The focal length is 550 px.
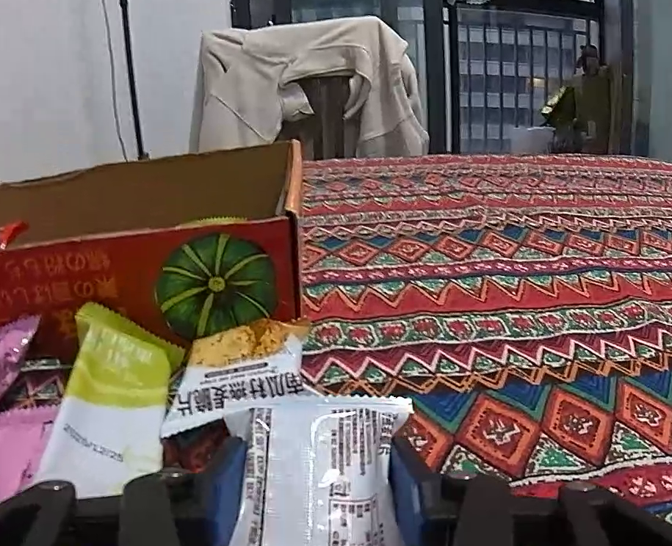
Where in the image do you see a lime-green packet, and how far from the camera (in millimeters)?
[111, 401], 190 millimeters

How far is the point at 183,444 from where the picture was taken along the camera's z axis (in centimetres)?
19.8

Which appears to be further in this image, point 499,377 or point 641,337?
point 641,337

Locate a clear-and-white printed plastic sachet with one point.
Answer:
(323,496)

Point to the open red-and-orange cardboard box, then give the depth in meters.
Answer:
(59, 269), 0.242 meters

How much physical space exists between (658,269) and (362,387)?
25.8 centimetres

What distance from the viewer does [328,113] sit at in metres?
1.223

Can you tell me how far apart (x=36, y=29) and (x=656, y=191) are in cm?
173.8

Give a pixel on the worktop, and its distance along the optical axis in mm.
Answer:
(572, 261), 363 mm

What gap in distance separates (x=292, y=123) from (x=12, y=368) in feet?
3.569

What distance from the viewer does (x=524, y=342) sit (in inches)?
10.53

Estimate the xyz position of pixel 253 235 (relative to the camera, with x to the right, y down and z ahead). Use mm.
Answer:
(-37, -17, 244)

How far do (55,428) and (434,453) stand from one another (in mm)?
137

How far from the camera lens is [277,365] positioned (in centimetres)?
21.1

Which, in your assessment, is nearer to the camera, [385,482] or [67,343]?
[385,482]

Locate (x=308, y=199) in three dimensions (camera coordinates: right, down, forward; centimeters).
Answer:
(-2.7, -7.3, 54.4)

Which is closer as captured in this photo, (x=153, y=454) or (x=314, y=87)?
(x=153, y=454)

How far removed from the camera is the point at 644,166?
69.9 cm

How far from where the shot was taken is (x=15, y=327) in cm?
24.0

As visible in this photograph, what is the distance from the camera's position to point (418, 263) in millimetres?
372

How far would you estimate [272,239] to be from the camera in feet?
0.808
